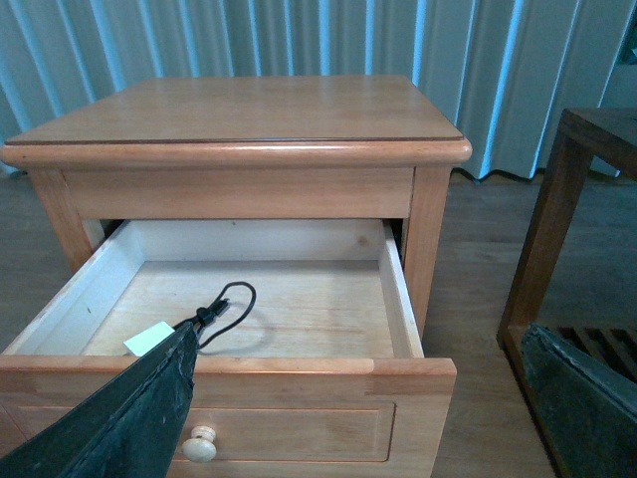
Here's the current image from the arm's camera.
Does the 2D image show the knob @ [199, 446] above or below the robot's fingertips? In the 2D image, the knob @ [199, 446] is below the robot's fingertips.
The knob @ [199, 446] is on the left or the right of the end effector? Hmm, left.
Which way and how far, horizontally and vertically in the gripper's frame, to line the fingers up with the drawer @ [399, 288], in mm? The gripper should go 72mm to the right and 169mm down.
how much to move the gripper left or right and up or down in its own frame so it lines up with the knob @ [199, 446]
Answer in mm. To center the knob @ [199, 446] on the tool axis, the gripper moves 97mm to the left and 206mm down.
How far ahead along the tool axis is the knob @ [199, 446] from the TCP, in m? Looks like 0.100m.
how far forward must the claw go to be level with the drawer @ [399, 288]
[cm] That'd be 24.8cm.
